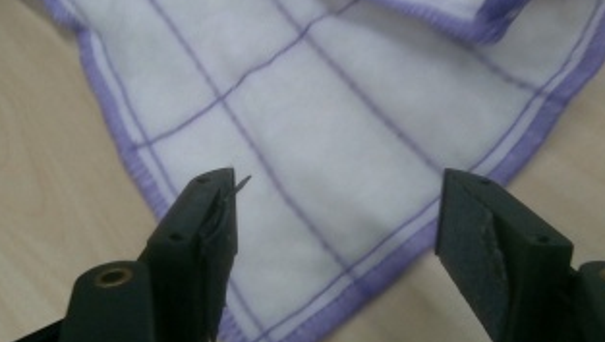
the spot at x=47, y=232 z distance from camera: 151 millimeters.
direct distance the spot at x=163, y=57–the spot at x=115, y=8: 41 millimeters.
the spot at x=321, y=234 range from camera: 139 millimeters.
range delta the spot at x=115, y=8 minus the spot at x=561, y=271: 124 millimeters.
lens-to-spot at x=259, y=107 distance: 162 millimeters.
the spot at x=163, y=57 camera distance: 177 millimeters.
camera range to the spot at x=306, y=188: 147 millimeters.
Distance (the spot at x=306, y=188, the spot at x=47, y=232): 95 millimeters.
